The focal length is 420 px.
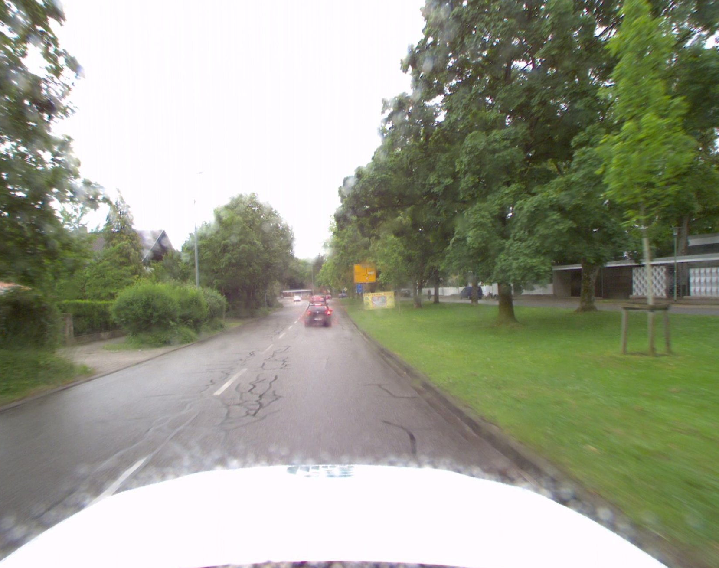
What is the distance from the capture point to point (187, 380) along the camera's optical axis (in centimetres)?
827

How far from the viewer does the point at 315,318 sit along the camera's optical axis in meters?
25.8

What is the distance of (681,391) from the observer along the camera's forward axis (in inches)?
242

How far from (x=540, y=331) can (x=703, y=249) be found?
33176 millimetres

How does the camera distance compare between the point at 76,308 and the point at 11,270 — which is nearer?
the point at 11,270

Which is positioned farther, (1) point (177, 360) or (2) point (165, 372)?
(1) point (177, 360)

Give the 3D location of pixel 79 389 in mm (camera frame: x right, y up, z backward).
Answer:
(-5747, -2127, -7915)

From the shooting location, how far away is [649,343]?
11031 mm

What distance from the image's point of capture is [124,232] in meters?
35.4

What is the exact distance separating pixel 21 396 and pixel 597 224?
18.0 m

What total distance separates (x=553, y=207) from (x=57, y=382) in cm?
1479

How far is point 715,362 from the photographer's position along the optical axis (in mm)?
8301

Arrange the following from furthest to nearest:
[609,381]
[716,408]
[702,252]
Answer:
1. [702,252]
2. [609,381]
3. [716,408]

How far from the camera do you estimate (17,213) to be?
8602 millimetres

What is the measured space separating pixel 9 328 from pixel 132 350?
252 inches

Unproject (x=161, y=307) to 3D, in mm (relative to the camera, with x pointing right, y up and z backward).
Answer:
(-8696, -993, -17411)

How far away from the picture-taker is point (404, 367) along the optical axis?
382 inches

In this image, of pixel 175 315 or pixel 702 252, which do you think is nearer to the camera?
pixel 175 315

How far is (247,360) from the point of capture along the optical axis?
1098 cm

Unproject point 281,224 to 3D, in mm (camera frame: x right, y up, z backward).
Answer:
(-8147, 5909, -42214)

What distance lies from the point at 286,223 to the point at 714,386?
38.8m

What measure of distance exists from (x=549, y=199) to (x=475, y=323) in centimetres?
776

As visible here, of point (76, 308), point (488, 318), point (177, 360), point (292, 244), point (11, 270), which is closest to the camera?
point (11, 270)
